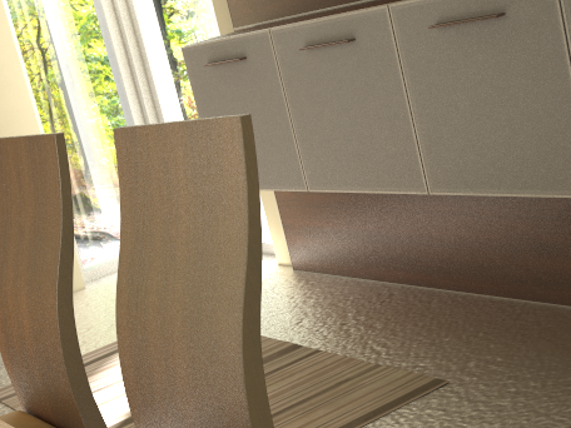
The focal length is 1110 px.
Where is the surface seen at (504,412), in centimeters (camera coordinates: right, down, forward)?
(55, 50, 284)

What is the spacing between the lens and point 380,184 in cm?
350

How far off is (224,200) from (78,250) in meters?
4.06

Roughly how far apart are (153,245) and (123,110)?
13.2 ft

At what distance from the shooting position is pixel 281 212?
4672mm

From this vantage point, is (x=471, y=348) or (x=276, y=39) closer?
(x=471, y=348)

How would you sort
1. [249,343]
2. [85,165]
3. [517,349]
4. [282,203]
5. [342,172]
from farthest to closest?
[85,165]
[282,203]
[342,172]
[517,349]
[249,343]

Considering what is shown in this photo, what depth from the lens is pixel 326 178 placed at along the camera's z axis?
372cm

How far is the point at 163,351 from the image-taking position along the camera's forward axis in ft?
5.31

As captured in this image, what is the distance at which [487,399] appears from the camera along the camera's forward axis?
116 inches

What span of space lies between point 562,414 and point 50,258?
4.64 feet

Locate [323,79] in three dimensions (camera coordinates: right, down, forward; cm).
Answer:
(12, -43, 357)

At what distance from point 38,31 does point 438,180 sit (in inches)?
107

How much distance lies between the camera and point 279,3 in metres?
4.22

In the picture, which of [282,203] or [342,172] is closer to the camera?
[342,172]

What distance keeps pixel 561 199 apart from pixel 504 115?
520 millimetres

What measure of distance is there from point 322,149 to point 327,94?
0.20m

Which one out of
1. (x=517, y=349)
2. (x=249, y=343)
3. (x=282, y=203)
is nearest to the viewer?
(x=249, y=343)

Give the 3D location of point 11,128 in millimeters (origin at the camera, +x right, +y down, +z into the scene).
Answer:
(-1277, -401, 5125)

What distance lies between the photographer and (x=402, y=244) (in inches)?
160

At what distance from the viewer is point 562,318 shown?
3.41 m

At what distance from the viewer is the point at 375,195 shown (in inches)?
162

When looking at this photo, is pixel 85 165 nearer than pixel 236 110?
No
